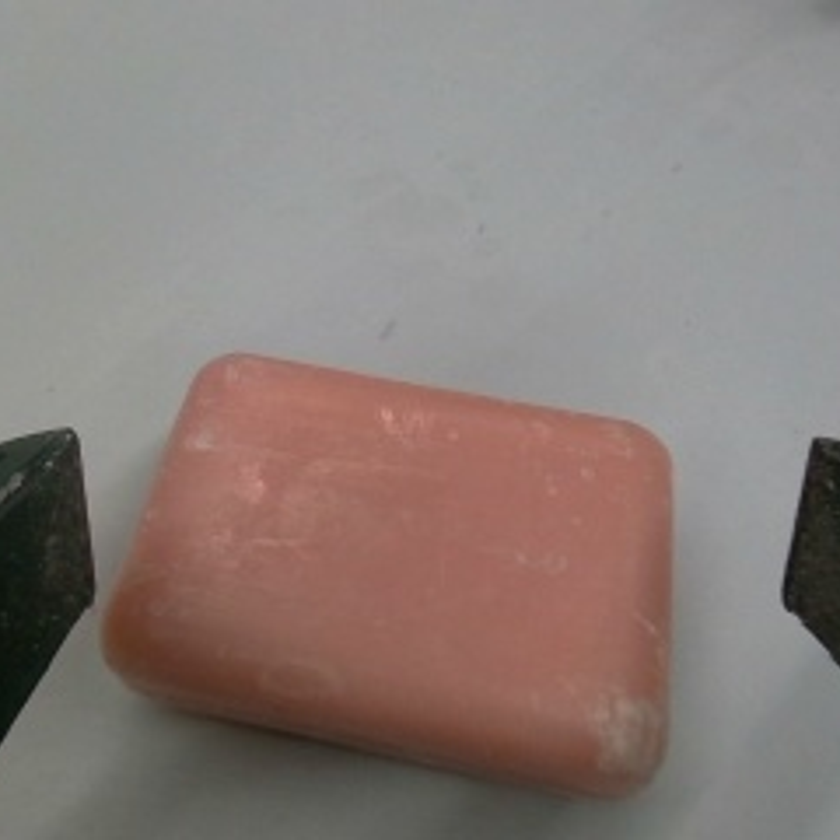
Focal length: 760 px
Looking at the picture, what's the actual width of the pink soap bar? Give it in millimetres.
74 millimeters
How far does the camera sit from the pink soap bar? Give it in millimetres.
105 millimeters
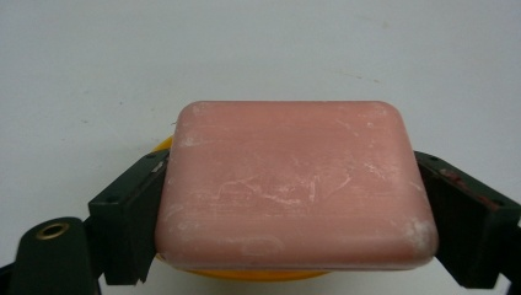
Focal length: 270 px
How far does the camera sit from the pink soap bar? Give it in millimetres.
70 millimeters
